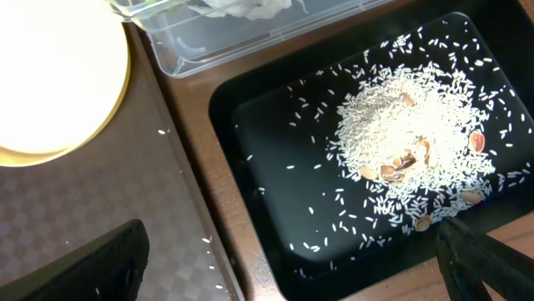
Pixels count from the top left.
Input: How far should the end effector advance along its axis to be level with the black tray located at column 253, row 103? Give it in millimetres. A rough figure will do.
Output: 191 millimetres
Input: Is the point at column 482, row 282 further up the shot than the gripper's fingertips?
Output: no
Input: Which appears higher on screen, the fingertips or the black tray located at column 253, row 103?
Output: the black tray located at column 253, row 103
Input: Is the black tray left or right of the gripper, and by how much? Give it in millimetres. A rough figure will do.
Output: 31 millimetres left
